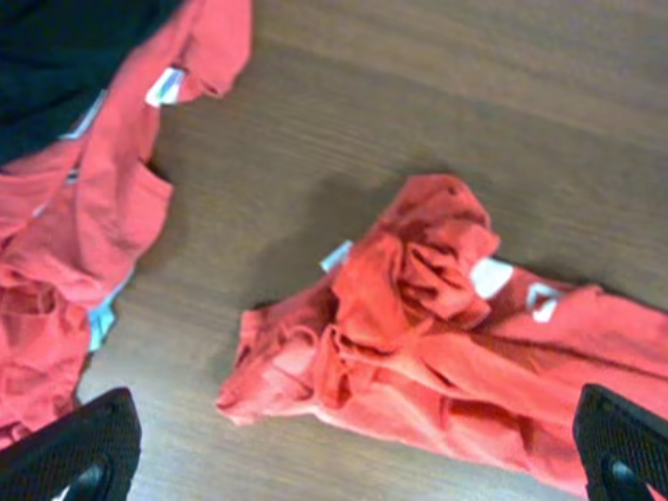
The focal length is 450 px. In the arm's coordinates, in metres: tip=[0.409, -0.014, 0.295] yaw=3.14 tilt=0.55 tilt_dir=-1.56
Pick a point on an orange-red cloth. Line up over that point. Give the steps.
Orange-red cloth: pixel (32, 238)
Spot straight below the gripper: (360, 327)
Gap right in the image ≈ -0.246 m
Gap up in the image ≈ 0.062 m
Image right, in the arm's axes = (cos(yaw), sin(yaw)) = (cos(3.14), sin(3.14)) = (-1.000, 0.002)
Image up, in the arm's axes = (-sin(yaw), cos(yaw)) = (-0.002, -1.000)
Move = gap right × image right + gap up × image up = -0.246 × (-1.000, 0.002) + 0.062 × (-0.002, -1.000) = (0.246, -0.062) m
Goal = tip + move = (0.409, -0.014) + (0.246, -0.062) = (0.655, -0.076) m
Length of the move = √(0.246² + (-0.062)²) = 0.254 m
Lined up to begin with (within 0.02 m)? 0.254 ≥ 0.02, so no
